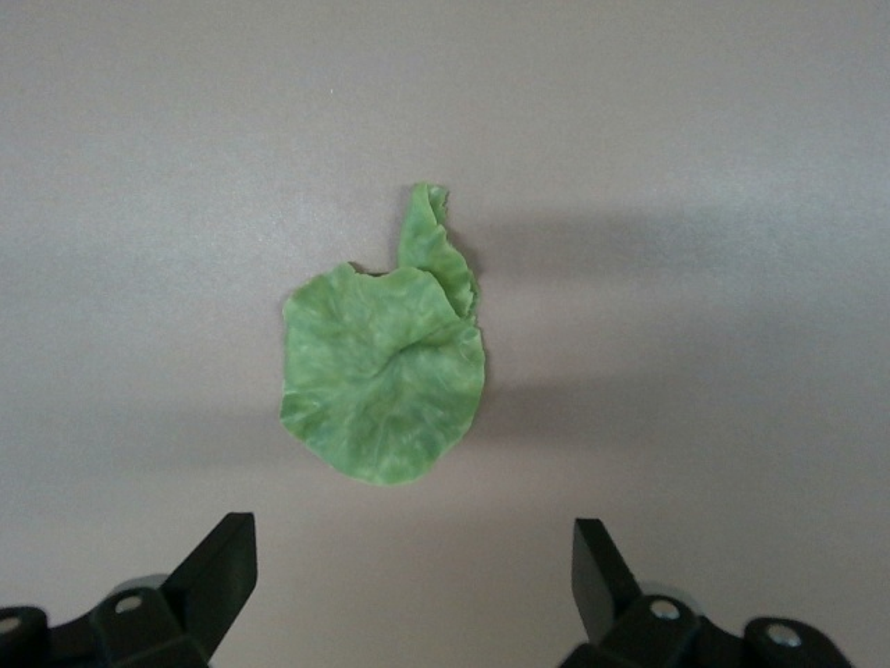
EE-frame delta to the leaf located at column 387, row 384 ... left: 0.02 metres; up: 0.03 metres; forward: 0.11 metres
